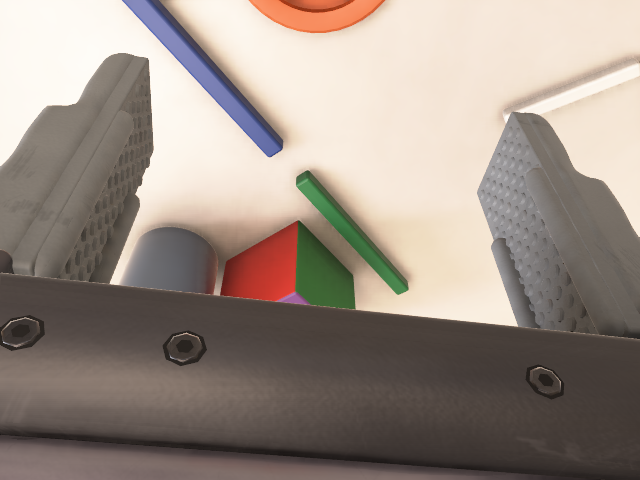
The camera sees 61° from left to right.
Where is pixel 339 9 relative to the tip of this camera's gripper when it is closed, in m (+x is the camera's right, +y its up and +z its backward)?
(0.008, 0.089, -0.131)

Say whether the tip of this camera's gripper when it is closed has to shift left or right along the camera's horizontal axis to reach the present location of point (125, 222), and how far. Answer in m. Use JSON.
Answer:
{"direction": "left", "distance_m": 0.046}

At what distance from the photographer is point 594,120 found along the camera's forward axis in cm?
33.1

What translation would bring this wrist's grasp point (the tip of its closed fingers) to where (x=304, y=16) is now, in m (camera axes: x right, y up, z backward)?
(-0.010, 0.086, -0.133)

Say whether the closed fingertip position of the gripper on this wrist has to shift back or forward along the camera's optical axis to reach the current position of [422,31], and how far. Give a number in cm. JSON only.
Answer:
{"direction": "forward", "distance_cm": 14.4}

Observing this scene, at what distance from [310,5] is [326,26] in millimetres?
13

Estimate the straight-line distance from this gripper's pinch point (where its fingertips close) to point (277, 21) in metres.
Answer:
0.16

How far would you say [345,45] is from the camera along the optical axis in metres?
0.30

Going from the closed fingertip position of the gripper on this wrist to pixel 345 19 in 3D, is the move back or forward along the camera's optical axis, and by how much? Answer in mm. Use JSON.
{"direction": "forward", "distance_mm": 134}

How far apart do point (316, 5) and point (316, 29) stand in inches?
0.47

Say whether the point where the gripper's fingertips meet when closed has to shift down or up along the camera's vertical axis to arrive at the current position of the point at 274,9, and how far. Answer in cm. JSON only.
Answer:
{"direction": "up", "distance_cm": 8.9}

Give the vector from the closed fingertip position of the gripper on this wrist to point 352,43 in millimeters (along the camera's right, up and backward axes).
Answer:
(16, 78, -148)

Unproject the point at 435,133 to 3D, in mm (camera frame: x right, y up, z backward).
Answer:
(71, 66, -337)

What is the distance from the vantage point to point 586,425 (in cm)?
6.2

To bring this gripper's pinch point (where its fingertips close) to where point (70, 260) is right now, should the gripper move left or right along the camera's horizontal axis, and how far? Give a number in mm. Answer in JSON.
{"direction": "left", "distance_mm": 46}

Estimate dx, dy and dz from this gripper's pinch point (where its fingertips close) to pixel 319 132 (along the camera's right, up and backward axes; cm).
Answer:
(-0.2, 3.6, -18.5)

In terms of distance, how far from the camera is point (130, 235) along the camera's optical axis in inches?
15.42

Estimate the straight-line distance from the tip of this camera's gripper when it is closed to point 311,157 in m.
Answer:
0.20

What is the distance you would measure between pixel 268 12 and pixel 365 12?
0.05m

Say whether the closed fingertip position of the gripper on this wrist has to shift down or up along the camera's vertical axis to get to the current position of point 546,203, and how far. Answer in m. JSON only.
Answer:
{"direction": "down", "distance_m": 0.022}
